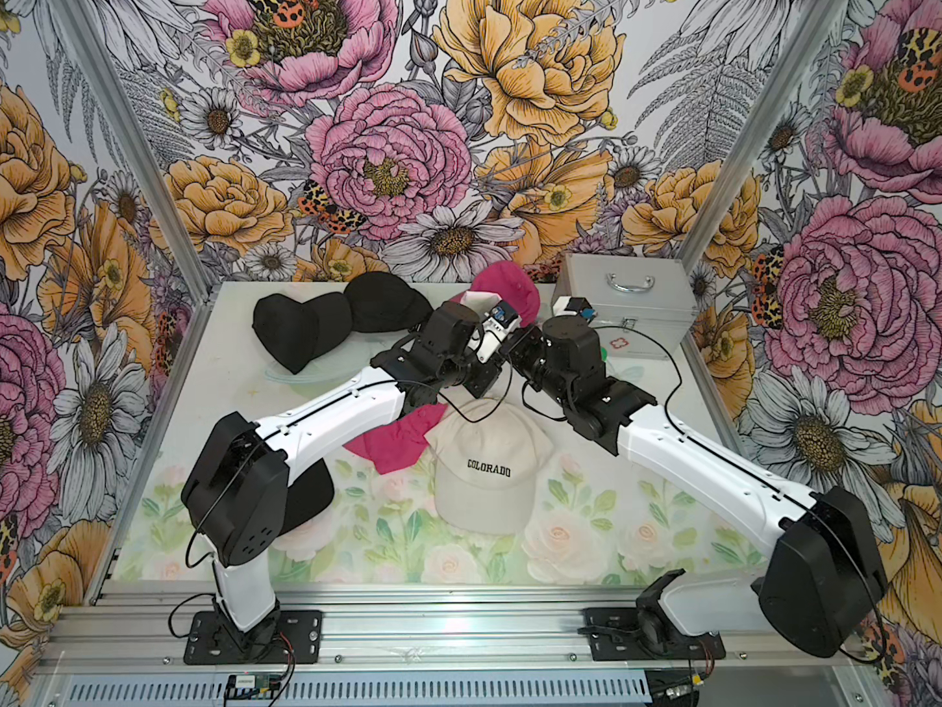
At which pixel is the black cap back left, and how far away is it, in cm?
(271, 316), 112.3 cm
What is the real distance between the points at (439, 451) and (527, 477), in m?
0.167
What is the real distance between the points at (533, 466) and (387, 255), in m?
0.605
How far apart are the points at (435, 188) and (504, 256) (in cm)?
26.4
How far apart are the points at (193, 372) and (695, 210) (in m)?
1.179
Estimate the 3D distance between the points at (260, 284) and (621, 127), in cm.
90.3
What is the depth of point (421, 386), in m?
0.620
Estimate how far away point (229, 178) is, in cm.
104.0
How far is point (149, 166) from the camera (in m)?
0.995
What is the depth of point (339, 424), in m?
0.536
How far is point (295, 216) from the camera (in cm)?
112.1
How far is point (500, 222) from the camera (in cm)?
112.9
